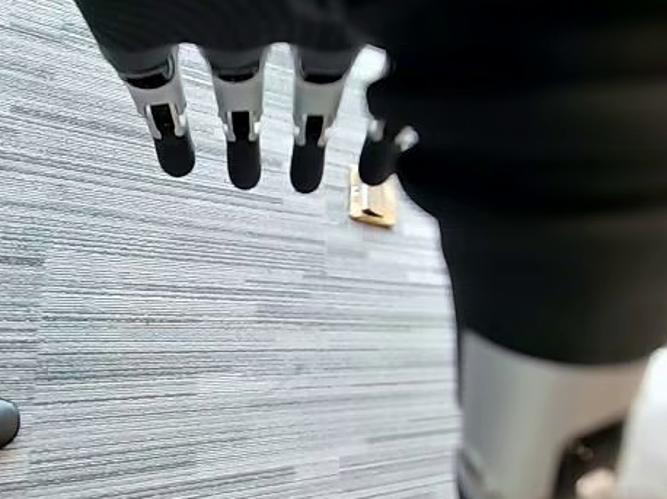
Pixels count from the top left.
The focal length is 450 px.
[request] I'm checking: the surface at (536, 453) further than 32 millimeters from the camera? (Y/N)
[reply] Y
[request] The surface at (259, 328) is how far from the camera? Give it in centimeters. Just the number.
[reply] 73.0
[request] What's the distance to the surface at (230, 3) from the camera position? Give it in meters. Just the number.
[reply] 0.070
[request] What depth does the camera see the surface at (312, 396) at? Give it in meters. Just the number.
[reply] 0.763
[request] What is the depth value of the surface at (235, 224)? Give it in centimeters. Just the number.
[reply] 73.8
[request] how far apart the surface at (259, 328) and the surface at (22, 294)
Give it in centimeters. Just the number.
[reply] 33.2
